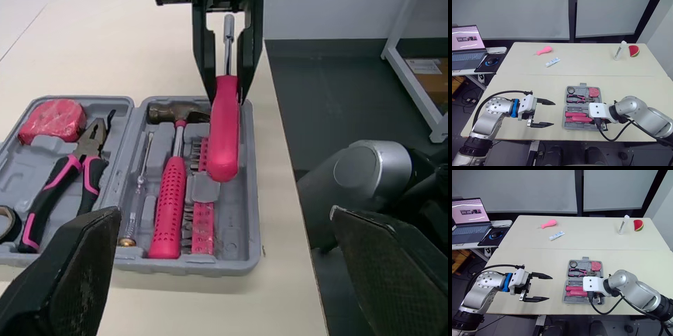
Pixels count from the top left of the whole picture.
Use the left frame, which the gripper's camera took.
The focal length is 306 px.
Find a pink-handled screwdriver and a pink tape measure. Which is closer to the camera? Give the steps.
Pink-handled screwdriver: pixel (224, 129), depth ~ 17.3 cm
Pink tape measure: pixel (51, 119), depth ~ 32.4 cm
Depths: 17.3 < 32.4
Closer: pink-handled screwdriver
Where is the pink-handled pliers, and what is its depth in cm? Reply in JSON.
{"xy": [69, 182], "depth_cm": 28.2}
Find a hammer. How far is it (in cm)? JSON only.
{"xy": [168, 205], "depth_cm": 25.1}
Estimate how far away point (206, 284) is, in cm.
22.4
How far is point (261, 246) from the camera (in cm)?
24.4
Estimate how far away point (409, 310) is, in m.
0.07
